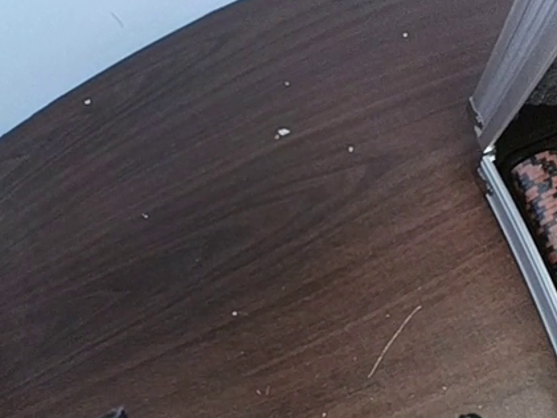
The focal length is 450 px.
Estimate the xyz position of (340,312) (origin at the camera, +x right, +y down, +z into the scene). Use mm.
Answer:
(40, 67, 282)

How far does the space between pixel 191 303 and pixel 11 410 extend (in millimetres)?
198

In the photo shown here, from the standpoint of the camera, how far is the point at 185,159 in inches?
14.00

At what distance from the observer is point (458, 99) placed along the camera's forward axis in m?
0.319

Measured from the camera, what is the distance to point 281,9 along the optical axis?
0.398 metres

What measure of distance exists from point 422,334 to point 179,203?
0.203 m

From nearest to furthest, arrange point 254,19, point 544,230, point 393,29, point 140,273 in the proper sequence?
point 544,230
point 140,273
point 393,29
point 254,19

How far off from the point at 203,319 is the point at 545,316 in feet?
0.752

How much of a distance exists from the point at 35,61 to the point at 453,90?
39.6cm

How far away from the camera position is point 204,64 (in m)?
0.392

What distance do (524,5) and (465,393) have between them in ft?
0.717

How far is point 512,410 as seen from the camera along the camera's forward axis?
0.756ft

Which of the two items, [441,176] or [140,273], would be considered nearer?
[441,176]

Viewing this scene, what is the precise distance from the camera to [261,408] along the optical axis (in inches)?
10.62

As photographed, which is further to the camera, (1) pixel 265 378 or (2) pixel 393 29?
(2) pixel 393 29

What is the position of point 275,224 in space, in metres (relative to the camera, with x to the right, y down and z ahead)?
(-0.002, 0.011, 0.316)

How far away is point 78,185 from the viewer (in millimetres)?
375

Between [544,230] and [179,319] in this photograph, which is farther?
[179,319]

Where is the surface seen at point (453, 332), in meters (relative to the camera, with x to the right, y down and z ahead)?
(0.110, 0.078, 0.259)

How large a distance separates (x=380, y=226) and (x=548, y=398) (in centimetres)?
16.2

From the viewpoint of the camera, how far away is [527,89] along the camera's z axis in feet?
0.600

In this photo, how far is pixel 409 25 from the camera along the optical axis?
356 mm

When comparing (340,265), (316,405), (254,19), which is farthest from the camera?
(254,19)
